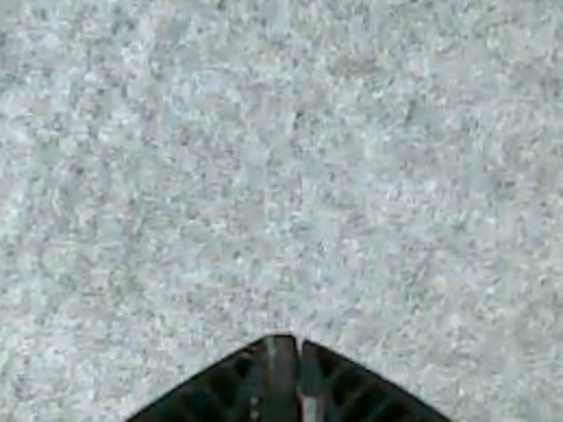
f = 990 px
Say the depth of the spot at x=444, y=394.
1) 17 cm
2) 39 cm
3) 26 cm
3) 26 cm

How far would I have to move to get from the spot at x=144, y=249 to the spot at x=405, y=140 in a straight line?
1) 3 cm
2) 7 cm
2) 7 cm

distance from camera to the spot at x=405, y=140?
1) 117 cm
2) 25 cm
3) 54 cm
2) 25 cm

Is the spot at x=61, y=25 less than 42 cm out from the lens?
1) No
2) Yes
2) Yes

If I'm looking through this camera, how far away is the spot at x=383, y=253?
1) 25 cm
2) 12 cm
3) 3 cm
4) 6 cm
1) 25 cm

